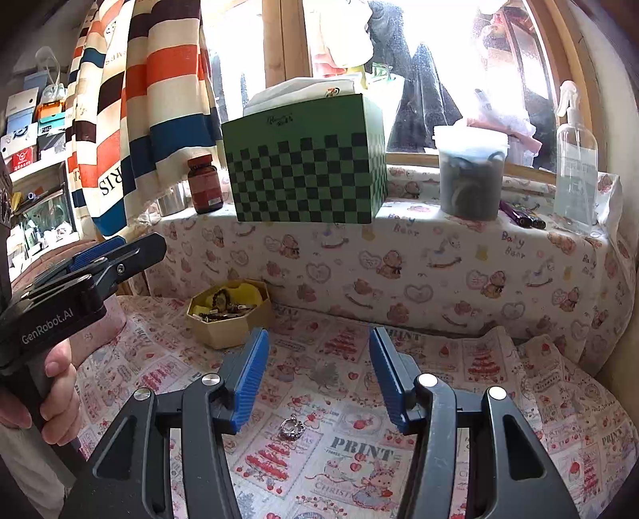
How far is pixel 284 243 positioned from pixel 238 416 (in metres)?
0.270

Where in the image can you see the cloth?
(499,379)

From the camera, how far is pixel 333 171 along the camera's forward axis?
0.753 feet

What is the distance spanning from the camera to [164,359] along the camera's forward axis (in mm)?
261

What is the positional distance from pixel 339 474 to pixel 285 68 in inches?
23.29

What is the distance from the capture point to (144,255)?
0.396 feet

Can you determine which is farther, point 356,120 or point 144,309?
point 144,309

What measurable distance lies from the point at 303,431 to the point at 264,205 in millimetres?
247

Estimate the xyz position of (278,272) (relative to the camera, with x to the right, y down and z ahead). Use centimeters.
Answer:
(-6.0, 0.5, 35.5)

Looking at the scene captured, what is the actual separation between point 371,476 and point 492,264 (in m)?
0.244

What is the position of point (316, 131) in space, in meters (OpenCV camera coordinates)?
(-0.003, -0.134, 0.214)

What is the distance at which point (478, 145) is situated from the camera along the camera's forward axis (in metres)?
0.195

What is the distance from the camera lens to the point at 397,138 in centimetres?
64.5

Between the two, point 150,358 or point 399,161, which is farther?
point 399,161

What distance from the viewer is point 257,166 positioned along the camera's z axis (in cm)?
25.6

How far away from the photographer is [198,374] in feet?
0.805

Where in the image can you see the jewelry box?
[230,315]

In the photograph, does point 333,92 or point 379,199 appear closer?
point 333,92

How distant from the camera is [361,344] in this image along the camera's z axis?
28.8 cm
